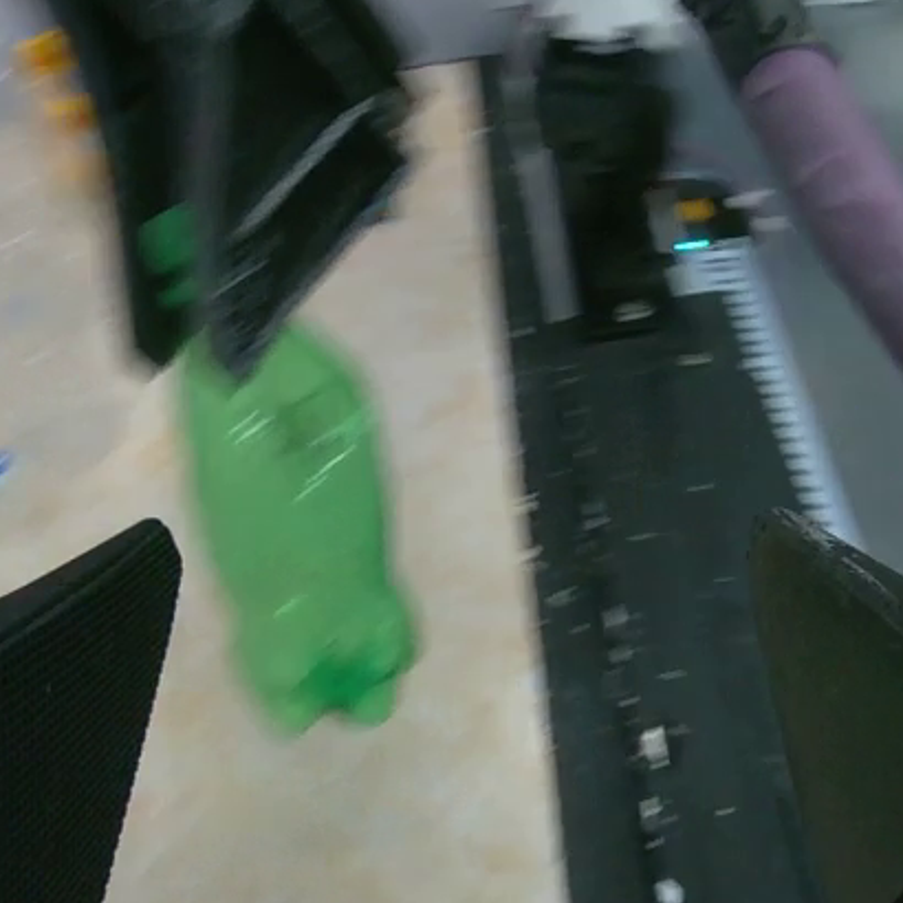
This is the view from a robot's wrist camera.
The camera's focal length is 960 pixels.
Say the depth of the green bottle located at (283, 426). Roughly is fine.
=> around 25 centimetres
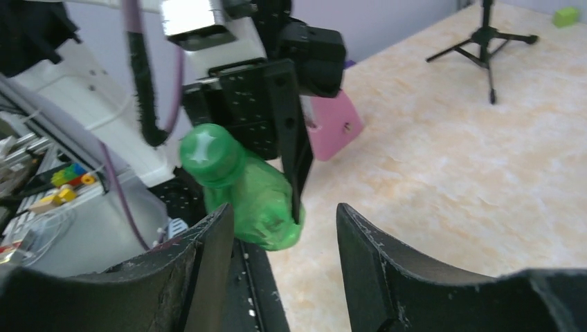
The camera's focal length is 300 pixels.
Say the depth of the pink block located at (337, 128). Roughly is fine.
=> around 53 centimetres
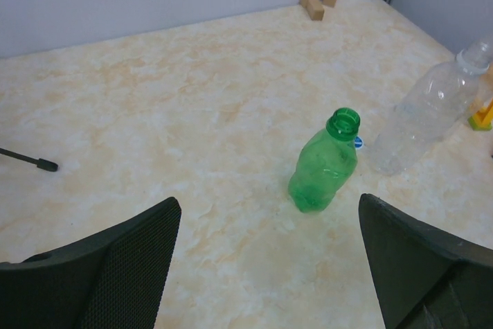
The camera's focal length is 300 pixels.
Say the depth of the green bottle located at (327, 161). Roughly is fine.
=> around 31 centimetres
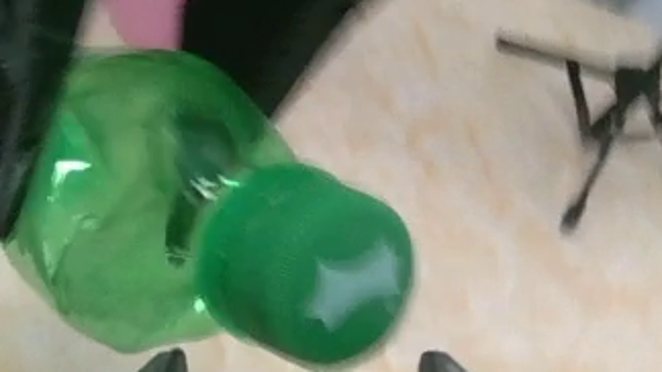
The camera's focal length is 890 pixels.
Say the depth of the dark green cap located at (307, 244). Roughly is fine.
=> around 13 centimetres
